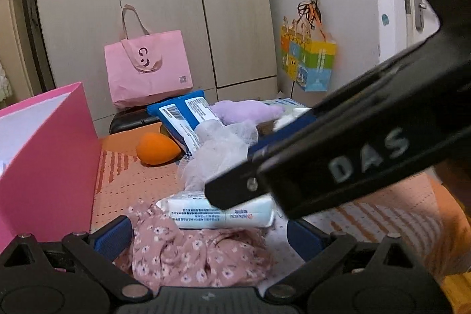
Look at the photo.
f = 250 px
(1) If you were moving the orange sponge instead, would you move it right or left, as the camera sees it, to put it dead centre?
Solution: Right.
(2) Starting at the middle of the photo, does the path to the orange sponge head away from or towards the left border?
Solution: Towards.
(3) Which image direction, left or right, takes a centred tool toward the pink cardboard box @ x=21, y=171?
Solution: Left.
